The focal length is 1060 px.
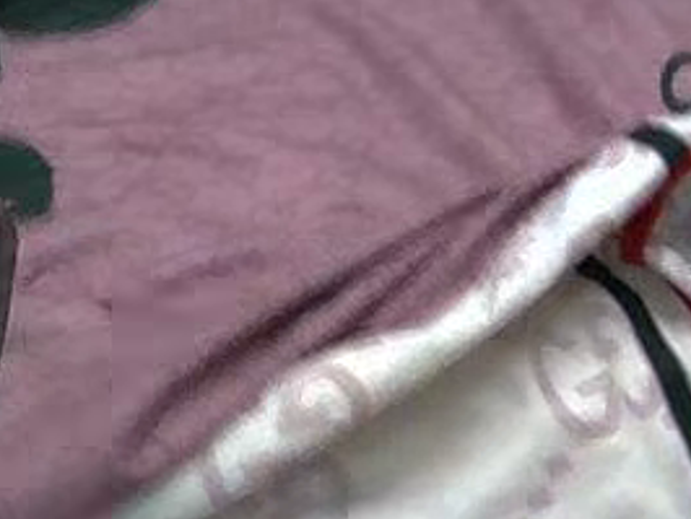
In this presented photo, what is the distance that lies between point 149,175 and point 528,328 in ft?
0.501

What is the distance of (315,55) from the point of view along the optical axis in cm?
42.5

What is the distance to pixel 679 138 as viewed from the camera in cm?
26.0

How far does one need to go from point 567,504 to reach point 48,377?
13.9cm

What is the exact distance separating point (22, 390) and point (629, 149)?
0.170 meters

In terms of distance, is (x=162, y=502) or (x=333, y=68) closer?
(x=162, y=502)

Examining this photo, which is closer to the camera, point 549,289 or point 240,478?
point 240,478

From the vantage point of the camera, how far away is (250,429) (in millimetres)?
234

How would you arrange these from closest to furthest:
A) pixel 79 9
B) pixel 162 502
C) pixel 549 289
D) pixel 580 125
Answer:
1. pixel 162 502
2. pixel 549 289
3. pixel 580 125
4. pixel 79 9

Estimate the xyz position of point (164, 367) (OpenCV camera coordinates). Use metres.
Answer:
(-0.039, 0.023, 0.227)

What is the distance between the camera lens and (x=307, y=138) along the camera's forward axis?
380mm

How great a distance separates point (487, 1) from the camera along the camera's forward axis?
464 millimetres

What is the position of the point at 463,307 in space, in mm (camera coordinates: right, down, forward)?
(27, 11, 249)

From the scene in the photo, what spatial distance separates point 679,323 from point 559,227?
5.0cm

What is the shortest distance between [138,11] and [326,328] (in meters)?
0.261

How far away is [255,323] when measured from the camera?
0.781 ft

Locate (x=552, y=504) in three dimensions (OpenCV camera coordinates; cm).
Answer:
(4.9, 5.9, 26.3)

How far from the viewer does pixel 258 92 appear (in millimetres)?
404

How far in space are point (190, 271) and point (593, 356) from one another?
0.123 m

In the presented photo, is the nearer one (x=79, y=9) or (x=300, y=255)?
(x=300, y=255)

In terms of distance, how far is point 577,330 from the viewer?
0.897 feet

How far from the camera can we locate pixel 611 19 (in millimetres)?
456

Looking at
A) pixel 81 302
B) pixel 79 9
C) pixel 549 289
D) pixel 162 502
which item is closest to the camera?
pixel 162 502
